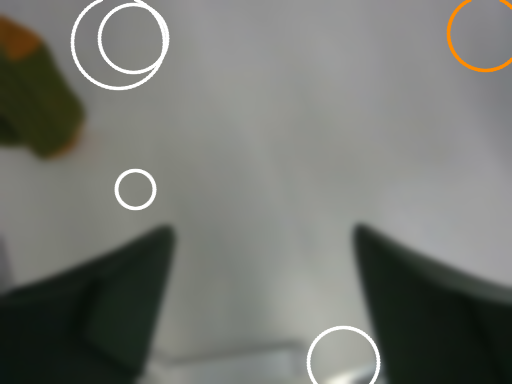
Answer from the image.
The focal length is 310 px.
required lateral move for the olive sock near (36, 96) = left
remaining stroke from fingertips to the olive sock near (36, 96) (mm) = 184
